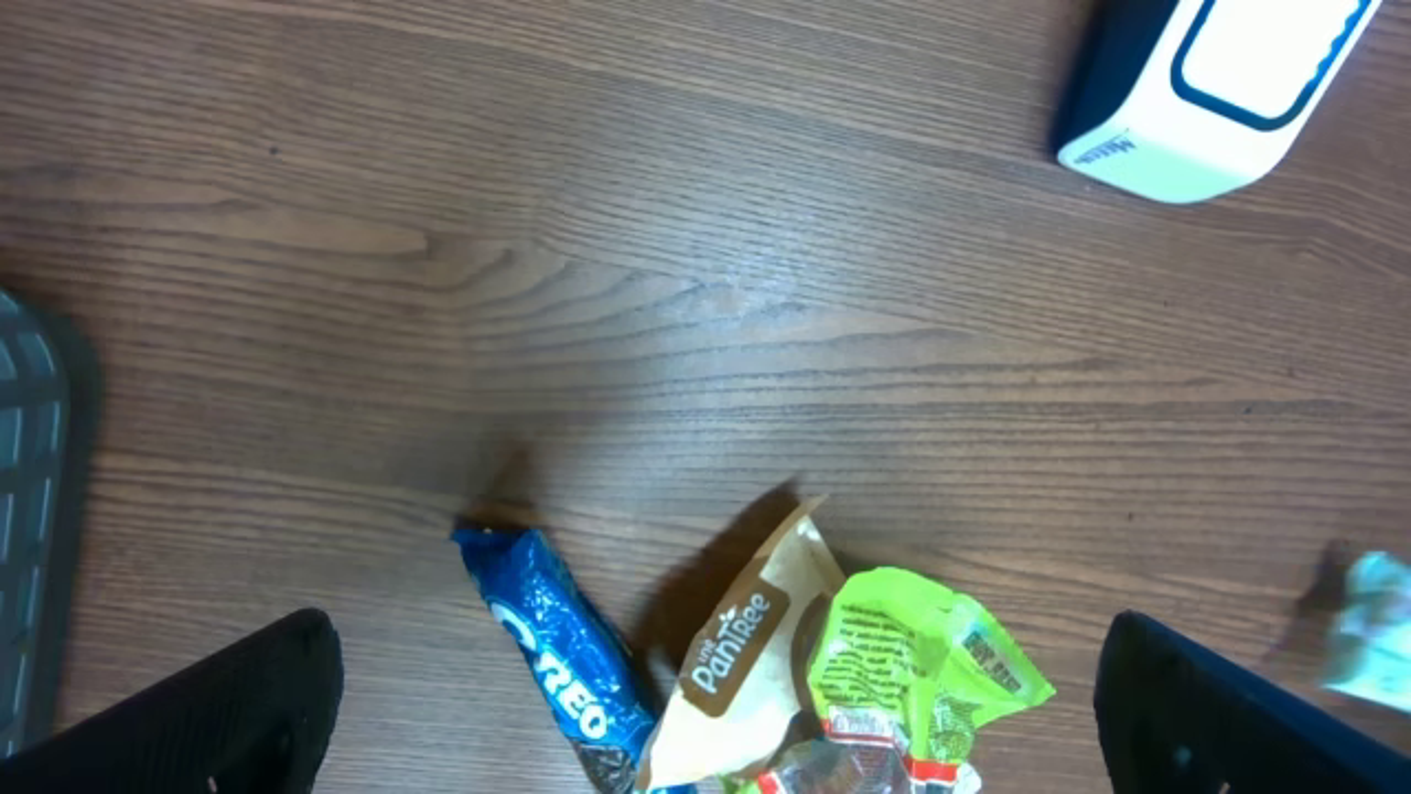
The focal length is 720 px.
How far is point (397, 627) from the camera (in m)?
0.356
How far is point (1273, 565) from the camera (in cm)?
44.1
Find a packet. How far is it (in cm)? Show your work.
Location: (569, 647)
Opposite edges: (530, 666), (604, 622)
Span in pixels = √((604 − 530)² + (666 − 622)²) = 86 px
Actual span ≈ 3.8 cm
Depth = focal length × actual span ÷ span in pixels = 720 × 3.8 ÷ 86 = 31.8 cm
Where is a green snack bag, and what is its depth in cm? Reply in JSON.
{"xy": [922, 671], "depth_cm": 31.1}
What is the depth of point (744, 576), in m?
0.357
